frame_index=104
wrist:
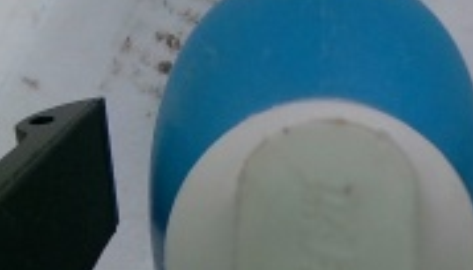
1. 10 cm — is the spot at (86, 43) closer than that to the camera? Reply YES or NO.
NO.
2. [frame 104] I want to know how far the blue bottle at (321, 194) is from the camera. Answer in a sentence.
The distance between the lens and the blue bottle at (321, 194) is 4.6 cm.
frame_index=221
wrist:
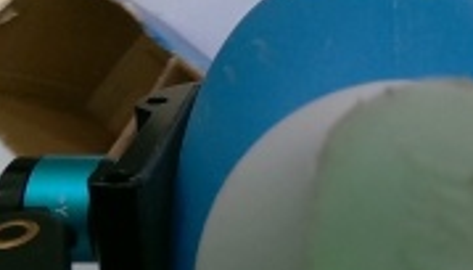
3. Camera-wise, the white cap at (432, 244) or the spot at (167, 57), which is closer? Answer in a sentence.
Between the spot at (167, 57) and the white cap at (432, 244), the nearer to the camera turns out to be the white cap at (432, 244).
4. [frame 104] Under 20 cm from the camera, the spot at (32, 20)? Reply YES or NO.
NO.
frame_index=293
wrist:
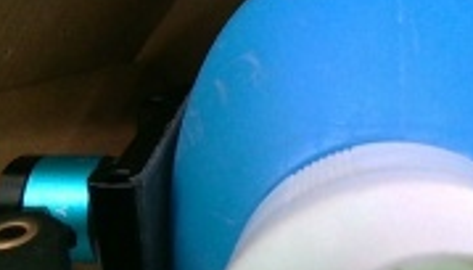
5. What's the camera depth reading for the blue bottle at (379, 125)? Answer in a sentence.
The range from the camera to the blue bottle at (379, 125) is 7.7 cm.
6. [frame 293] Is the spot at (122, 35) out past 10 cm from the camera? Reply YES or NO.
YES.
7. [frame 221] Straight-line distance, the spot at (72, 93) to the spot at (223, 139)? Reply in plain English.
Straight-line distance, the spot at (72, 93) to the spot at (223, 139): 39.6 cm.
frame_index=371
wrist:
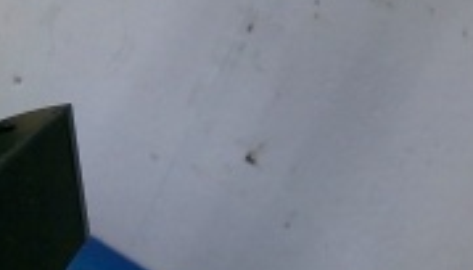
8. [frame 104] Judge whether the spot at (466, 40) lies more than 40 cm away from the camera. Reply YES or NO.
NO.
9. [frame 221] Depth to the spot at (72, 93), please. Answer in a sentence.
The spot at (72, 93) appears at a camera distance of 46.2 cm.
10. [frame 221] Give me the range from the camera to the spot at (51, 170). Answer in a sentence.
Relative to the camera, the spot at (51, 170) sits at a depth of 9.5 cm.
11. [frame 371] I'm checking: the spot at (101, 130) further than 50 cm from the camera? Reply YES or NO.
NO.
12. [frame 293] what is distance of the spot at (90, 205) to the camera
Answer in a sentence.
The range from the camera to the spot at (90, 205) is 8.8 cm.
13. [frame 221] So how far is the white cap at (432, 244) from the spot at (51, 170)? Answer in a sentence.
A string stretched from the white cap at (432, 244) to the spot at (51, 170) would measure 6.2 cm.
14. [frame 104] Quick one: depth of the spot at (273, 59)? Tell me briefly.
The spot at (273, 59) is at a depth of 7.4 cm.
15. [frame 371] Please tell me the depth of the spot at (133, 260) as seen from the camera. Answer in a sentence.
Seen from the camera, the spot at (133, 260) lies at a depth of 34.5 cm.
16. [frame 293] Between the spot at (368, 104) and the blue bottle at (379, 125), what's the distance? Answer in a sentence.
Measured in 3D, the distance from the spot at (368, 104) to the blue bottle at (379, 125) is 0.4 cm.
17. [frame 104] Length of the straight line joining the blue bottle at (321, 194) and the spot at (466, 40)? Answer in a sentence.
The estimated distance from the spot at (466, 40) to the blue bottle at (321, 194) is 21.0 cm.
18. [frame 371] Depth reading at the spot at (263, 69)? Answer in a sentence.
The photo places the spot at (263, 69) at a depth of 33.0 cm.
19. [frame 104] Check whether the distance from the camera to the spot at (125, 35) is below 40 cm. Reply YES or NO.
YES.
